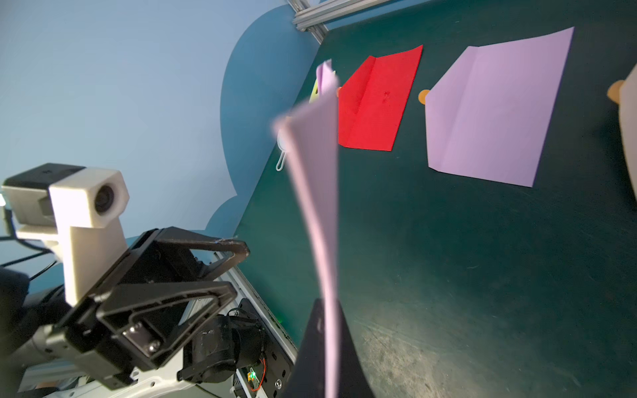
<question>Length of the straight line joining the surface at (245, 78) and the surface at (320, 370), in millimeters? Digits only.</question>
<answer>669</answer>
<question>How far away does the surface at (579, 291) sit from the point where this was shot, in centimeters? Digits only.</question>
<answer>23.3</answer>
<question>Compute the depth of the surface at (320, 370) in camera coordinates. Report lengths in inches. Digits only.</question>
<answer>2.4</answer>
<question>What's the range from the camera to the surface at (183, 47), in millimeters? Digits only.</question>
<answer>511</answer>
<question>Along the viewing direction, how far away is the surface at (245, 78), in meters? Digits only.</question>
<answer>0.612</answer>
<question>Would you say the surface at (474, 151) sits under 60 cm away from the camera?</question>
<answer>yep</answer>
